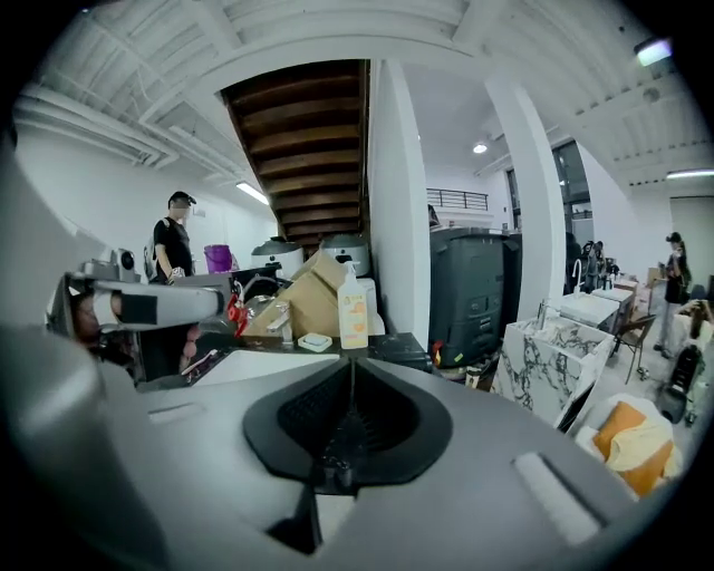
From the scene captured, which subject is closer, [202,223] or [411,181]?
[411,181]

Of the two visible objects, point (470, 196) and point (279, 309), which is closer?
point (279, 309)

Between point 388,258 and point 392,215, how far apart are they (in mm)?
400

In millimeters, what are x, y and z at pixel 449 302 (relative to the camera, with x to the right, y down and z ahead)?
(593, 142, 989)

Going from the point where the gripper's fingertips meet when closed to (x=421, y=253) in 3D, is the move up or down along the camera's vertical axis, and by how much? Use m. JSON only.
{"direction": "up", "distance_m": 0.195}

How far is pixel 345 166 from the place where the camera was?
173.7 cm

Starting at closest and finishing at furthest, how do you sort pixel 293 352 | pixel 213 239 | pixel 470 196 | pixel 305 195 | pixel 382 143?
pixel 293 352, pixel 382 143, pixel 305 195, pixel 213 239, pixel 470 196

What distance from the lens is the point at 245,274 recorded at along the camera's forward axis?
0.91m

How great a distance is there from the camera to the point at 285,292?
0.64 m

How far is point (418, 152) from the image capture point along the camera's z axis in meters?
0.77

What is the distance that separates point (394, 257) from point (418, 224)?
47.7 cm

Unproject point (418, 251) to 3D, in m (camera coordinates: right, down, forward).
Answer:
(0.333, -0.154, 0.852)

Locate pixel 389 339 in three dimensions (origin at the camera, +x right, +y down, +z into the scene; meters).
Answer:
(0.134, 0.233, 0.636)

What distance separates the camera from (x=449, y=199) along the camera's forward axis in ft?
17.34

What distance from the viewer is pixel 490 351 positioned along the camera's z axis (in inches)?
40.16

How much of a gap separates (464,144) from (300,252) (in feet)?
18.48

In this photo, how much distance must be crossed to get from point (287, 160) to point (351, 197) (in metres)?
0.93

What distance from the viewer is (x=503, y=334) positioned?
1082mm

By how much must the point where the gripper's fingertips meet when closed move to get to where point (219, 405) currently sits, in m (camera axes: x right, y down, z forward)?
(-0.044, -0.007, -0.063)

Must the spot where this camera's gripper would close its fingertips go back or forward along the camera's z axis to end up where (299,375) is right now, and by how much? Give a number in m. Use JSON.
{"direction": "back", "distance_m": 0.030}

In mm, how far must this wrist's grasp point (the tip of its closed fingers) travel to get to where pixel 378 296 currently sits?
2115

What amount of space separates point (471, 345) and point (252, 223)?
4.58 metres

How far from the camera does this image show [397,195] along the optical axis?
1034 millimetres

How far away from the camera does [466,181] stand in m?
4.88

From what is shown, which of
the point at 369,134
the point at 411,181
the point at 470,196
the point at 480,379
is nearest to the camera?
the point at 411,181

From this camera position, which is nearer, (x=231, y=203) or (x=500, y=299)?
(x=500, y=299)

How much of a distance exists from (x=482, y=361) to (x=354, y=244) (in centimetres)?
148.3
